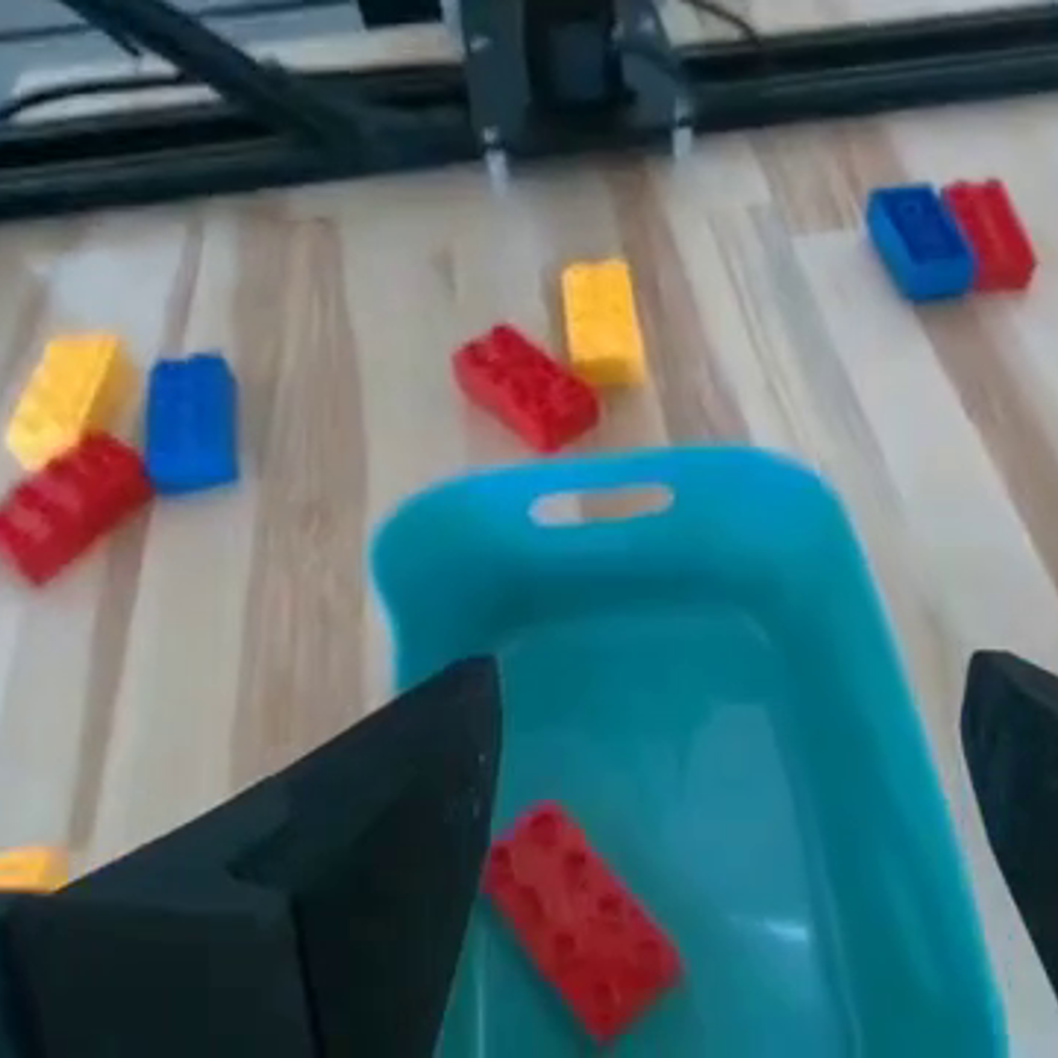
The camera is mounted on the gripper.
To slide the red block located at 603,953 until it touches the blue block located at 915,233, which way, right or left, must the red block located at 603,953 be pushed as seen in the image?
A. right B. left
A. right
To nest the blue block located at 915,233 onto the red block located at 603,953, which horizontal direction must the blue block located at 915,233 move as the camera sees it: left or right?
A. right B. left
B. left
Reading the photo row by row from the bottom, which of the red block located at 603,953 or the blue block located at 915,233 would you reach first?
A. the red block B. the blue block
A. the red block
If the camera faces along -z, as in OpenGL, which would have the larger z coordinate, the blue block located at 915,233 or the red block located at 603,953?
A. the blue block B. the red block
B. the red block
